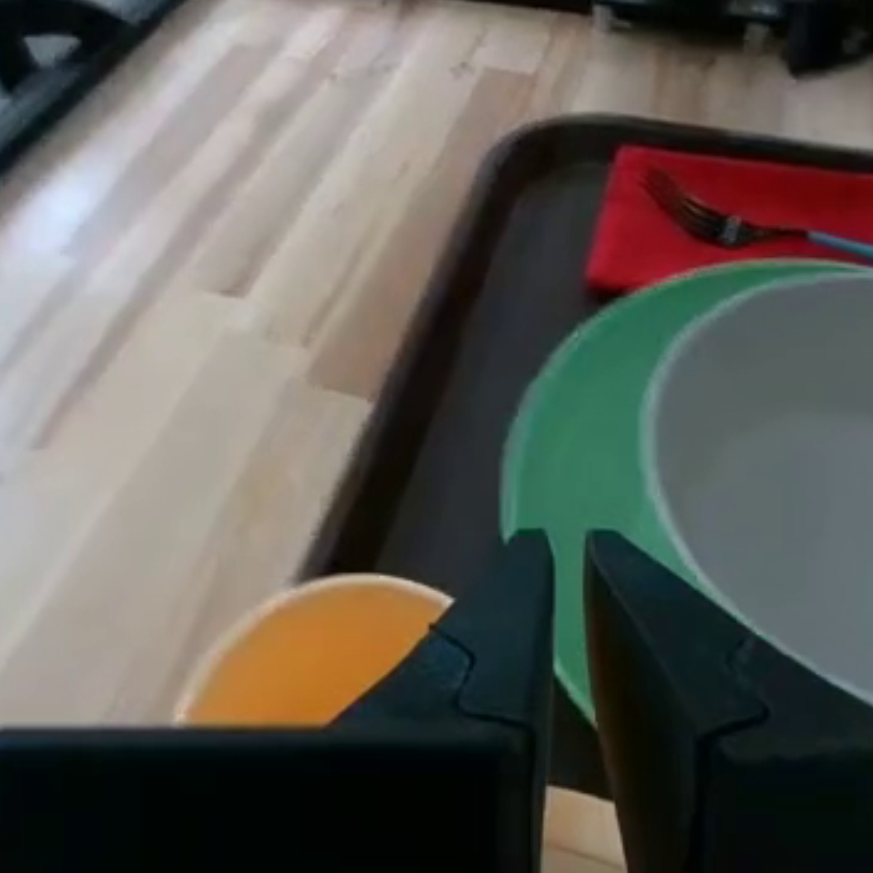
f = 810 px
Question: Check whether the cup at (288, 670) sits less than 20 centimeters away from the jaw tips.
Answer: Yes

